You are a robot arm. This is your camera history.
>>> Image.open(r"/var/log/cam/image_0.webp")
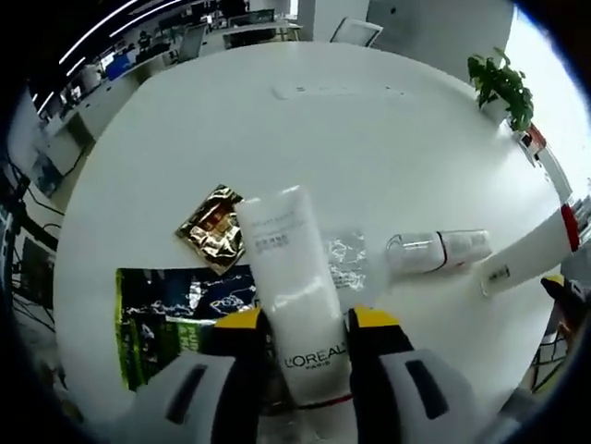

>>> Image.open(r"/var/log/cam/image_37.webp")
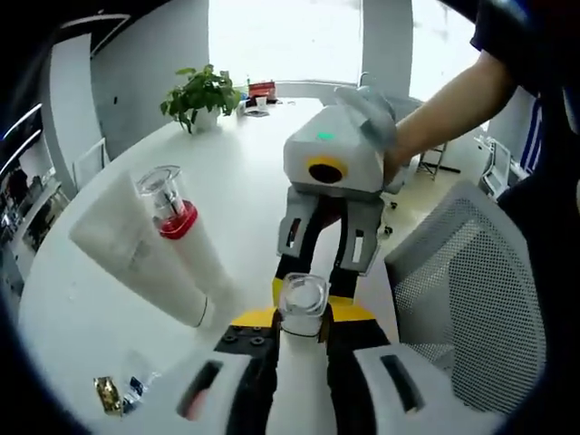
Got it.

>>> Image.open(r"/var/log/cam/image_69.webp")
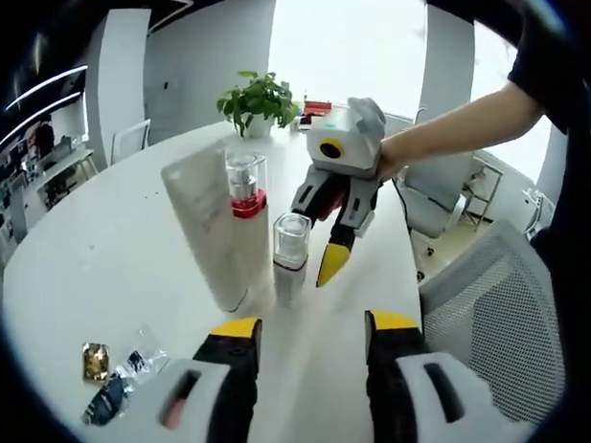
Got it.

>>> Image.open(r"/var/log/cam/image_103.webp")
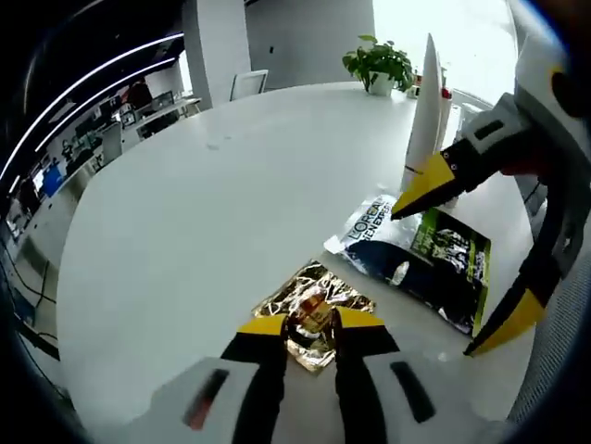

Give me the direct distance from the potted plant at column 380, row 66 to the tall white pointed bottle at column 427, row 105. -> 32.3 inches
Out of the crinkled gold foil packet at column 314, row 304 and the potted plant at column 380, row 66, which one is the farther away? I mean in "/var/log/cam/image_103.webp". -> the potted plant
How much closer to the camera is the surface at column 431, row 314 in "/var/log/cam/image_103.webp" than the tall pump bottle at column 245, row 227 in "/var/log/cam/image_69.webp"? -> 2.8 inches
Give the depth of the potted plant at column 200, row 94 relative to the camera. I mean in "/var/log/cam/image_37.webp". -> 24.7 inches
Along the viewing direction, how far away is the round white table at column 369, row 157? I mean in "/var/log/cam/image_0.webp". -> 7.9 inches
